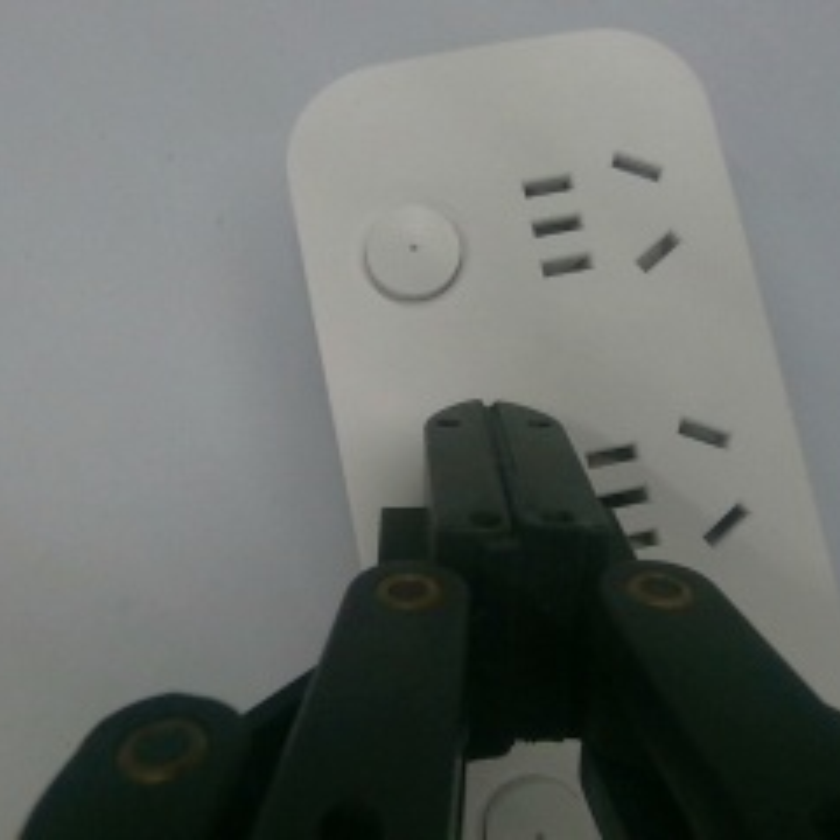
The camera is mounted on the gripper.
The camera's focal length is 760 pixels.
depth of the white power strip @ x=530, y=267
It's about 0.11 m away.
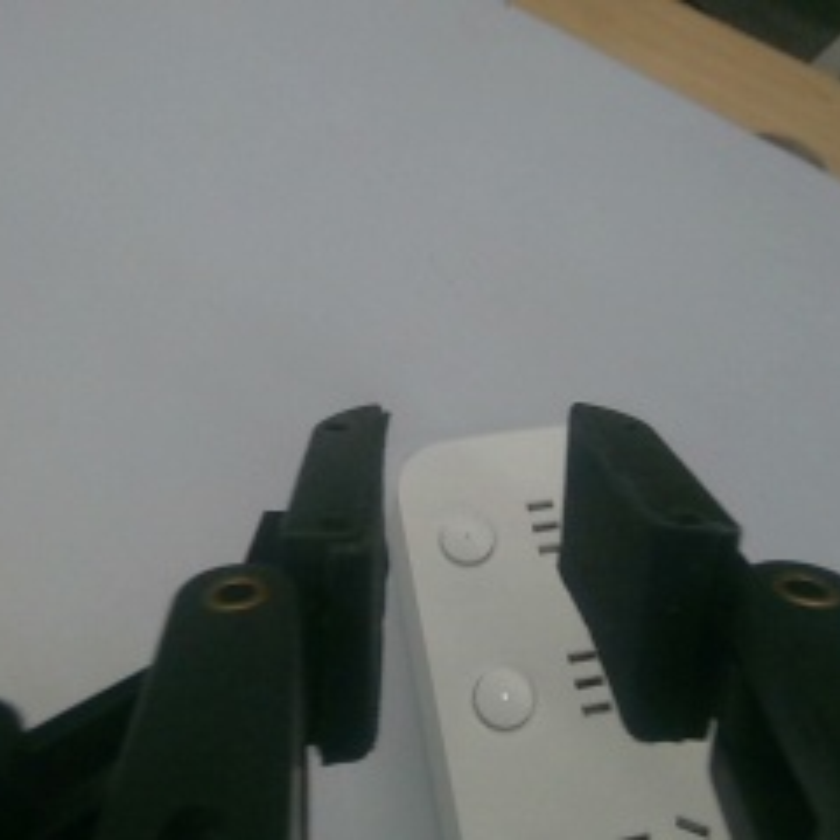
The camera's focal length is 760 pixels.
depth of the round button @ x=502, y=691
It's about 0.18 m away.
